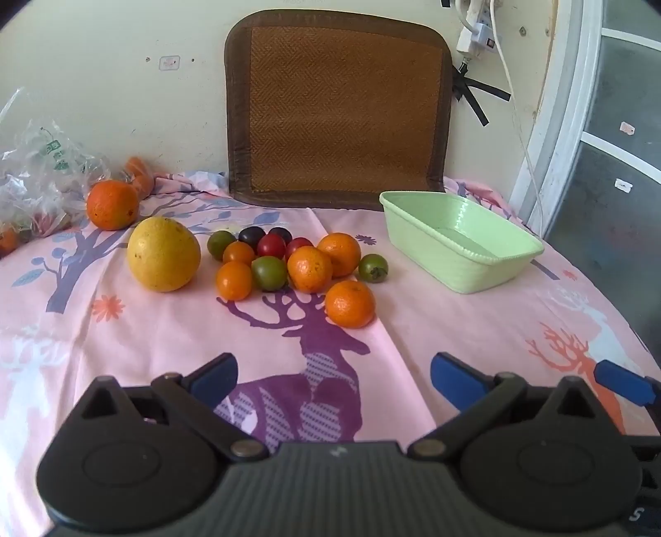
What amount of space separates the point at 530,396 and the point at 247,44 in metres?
0.512

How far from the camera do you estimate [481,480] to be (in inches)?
1.81

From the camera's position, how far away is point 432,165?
53.4 centimetres

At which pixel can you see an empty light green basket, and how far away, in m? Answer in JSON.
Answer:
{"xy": [475, 264], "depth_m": 0.264}

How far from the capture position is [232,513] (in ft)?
0.127

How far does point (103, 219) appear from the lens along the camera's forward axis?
0.909 feet

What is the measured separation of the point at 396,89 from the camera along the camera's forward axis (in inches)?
17.17

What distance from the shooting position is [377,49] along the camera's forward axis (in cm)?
38.7

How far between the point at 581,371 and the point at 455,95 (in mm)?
506

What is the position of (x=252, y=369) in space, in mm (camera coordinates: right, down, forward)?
(-55, 55, 188)

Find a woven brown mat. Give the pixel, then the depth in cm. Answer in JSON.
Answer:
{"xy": [339, 112], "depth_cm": 44.4}

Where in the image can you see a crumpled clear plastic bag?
(37, 182)

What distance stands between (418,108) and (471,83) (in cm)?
14.7

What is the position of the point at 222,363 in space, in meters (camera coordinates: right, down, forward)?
(-0.047, 0.032, 0.116)

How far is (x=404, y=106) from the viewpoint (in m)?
0.457

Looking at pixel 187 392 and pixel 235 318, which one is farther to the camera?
pixel 235 318

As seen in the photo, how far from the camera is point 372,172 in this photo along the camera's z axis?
0.517 m

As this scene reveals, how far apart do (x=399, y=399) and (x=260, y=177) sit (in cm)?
41.6

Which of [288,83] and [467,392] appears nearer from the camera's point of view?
[467,392]

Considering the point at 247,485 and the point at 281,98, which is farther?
the point at 281,98

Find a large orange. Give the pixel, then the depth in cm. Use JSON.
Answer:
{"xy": [112, 205], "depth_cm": 27.6}

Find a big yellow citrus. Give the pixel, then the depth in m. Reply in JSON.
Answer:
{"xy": [163, 254], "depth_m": 0.203}
